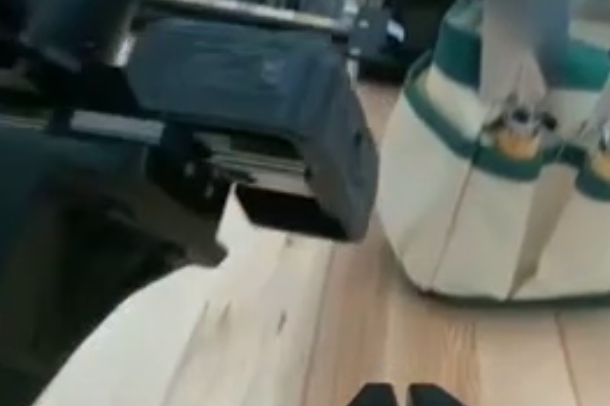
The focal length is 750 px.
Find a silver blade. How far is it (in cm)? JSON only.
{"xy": [525, 15], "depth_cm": 30.0}
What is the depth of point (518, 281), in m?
0.39
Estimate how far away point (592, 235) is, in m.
0.37
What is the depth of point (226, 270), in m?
0.41
